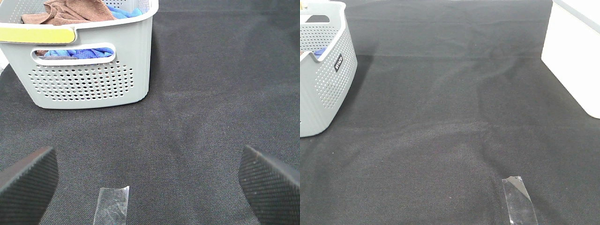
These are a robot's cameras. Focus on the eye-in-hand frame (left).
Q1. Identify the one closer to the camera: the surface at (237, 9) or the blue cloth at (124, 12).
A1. the blue cloth at (124, 12)

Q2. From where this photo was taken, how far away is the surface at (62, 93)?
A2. 41.3 cm

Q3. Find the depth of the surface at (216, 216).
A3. 32.3 cm

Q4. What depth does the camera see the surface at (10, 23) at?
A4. 40.7 cm

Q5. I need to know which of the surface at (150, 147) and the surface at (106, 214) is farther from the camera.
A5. the surface at (150, 147)

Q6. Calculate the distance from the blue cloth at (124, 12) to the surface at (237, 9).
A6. 35.8 cm

